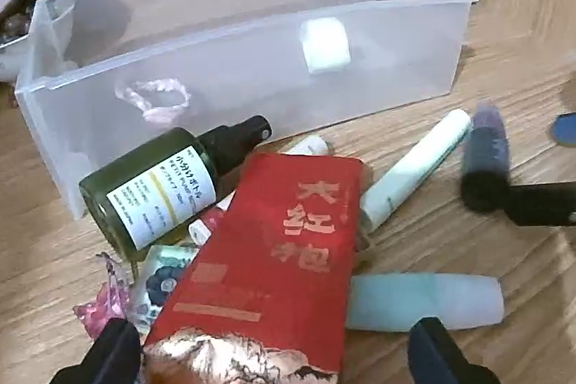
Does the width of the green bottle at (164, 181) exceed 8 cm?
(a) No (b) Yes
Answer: a
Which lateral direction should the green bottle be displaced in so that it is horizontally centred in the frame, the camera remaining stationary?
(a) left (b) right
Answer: b
